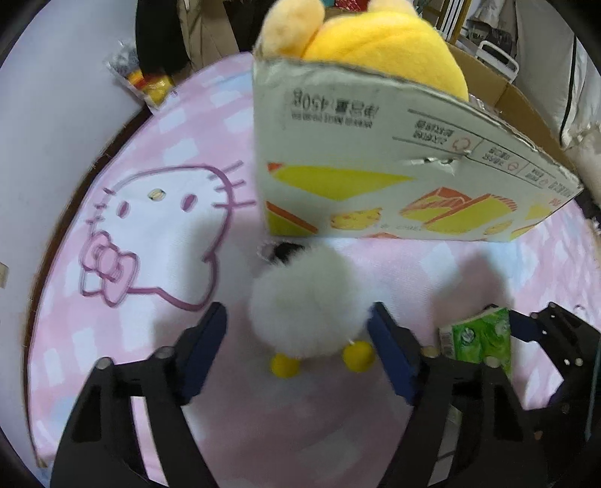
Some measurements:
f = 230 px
Prompt: Could you work out the distance between the pink checked Hello Kitty sheet at pixel (x=165, y=234) and the cardboard box at pixel (x=360, y=153)? I need it in cm.
Response: about 14.4 centimeters

Prompt: Any idea how wide the white fluffy plush at pixel (x=311, y=304) is? I need it in cm.
Response: about 5.4 centimeters

Prompt: between the small packet at pixel (x=153, y=90) and the white fluffy plush at pixel (x=311, y=304) which is further from camera
Response: the small packet

Prompt: the depth at the cardboard box at pixel (x=360, y=153)? I need it in cm.
Response: about 7.6 centimeters

